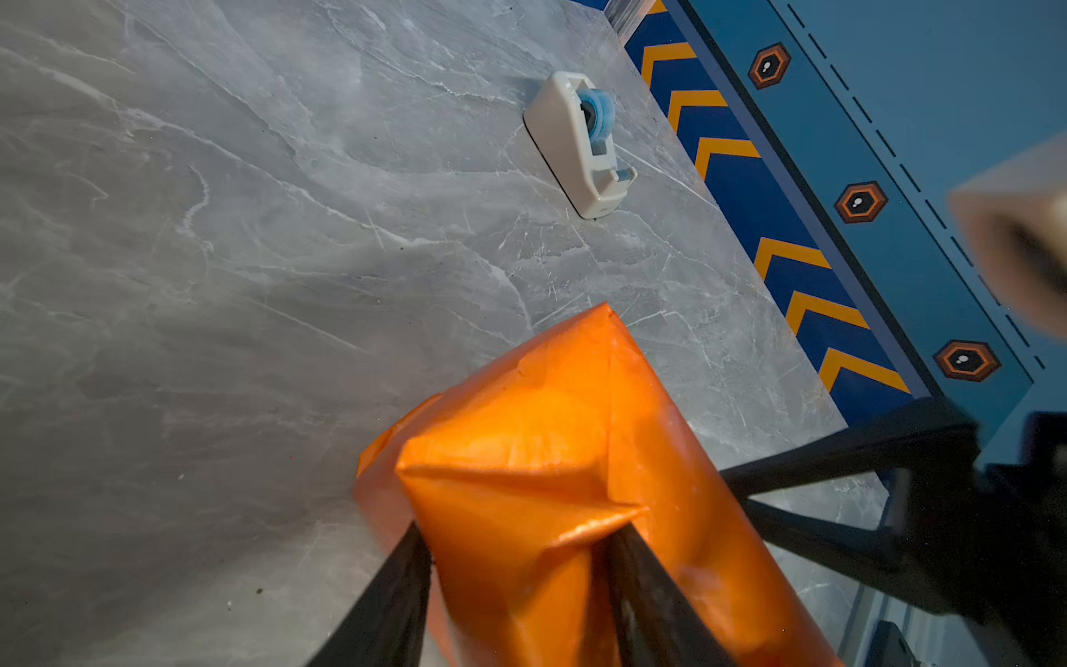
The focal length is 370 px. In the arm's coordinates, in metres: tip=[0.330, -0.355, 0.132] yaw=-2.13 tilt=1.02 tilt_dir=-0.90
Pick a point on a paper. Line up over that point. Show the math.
Paper: pixel (549, 451)
Where the gripper would land: (517, 543)
Gap right in the image ≈ 0.001 m
Gap up in the image ≈ 0.019 m
Image right, in the arm's axes = (cos(yaw), sin(yaw)) = (cos(-2.13), sin(-2.13)) = (-0.531, -0.848)
Image up, in the arm's axes = (-sin(yaw), cos(yaw)) = (0.848, -0.531)
Move = gap right × image right + gap up × image up = 0.001 × (-0.531, -0.848) + 0.019 × (0.848, -0.531) = (0.016, -0.011) m
Target = tip + move = (0.330, -0.355) + (0.016, -0.011) = (0.346, -0.366) m
Distance to move = √(0.016² + (-0.011)²) = 0.019 m
Lined up already (within 0.02 m)? 0.019 < 0.02, so yes
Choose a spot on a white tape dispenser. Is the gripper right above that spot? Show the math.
White tape dispenser: pixel (577, 145)
Where the gripper would land: (517, 543)
Gap right in the image ≈ 0.104 m
Gap up in the image ≈ 0.283 m
Image right, in the arm's axes = (cos(yaw), sin(yaw)) = (cos(-2.13), sin(-2.13)) = (-0.531, -0.848)
Image up, in the arm's axes = (-sin(yaw), cos(yaw)) = (0.848, -0.531)
Move = gap right × image right + gap up × image up = 0.104 × (-0.531, -0.848) + 0.283 × (0.848, -0.531) = (0.185, -0.238) m
Target = tip + move = (0.330, -0.355) + (0.185, -0.238) = (0.515, -0.593) m
Distance to move = √(0.185² + (-0.238)²) = 0.301 m
Lined up (within 0.02 m)? 0.301 ≥ 0.02, so no
